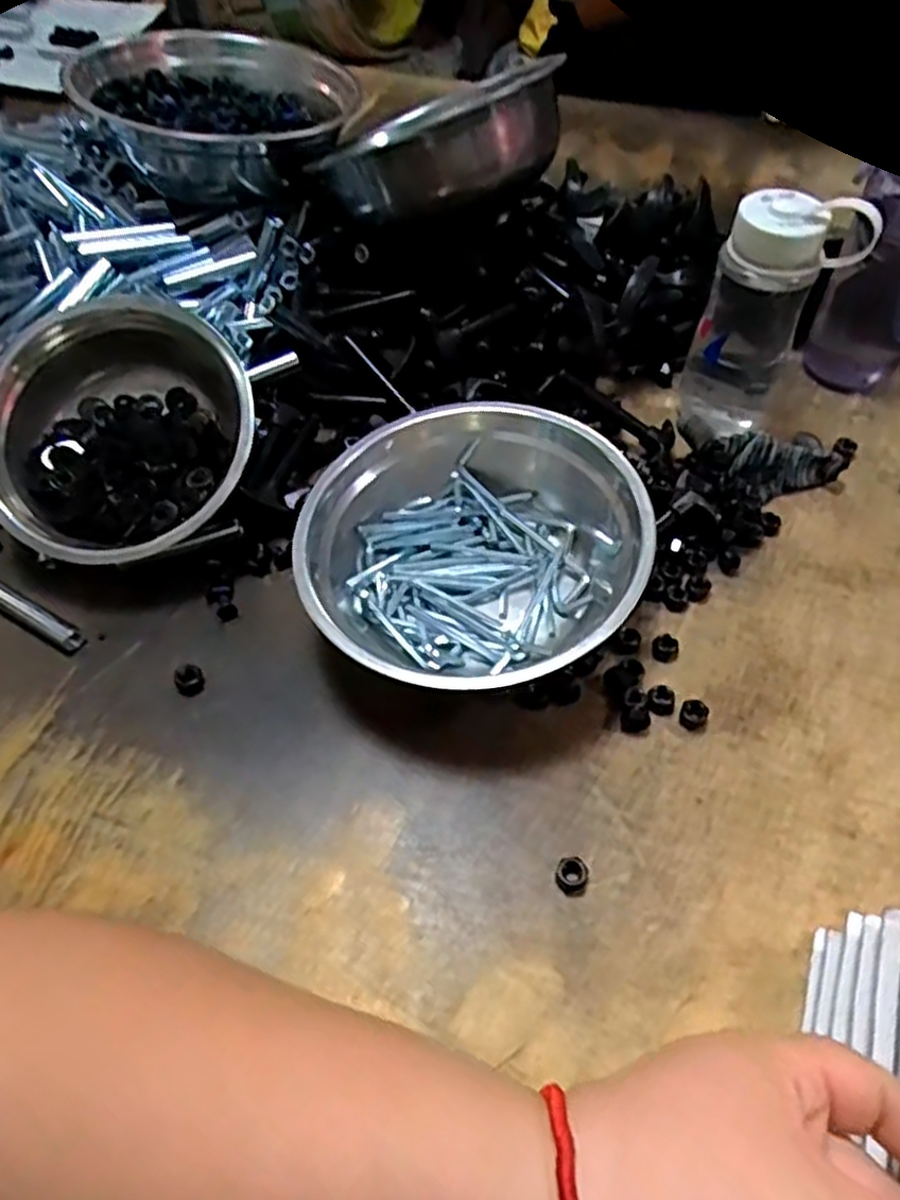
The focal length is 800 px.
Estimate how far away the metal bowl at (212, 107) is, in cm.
73.2
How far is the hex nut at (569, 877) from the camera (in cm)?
42.8
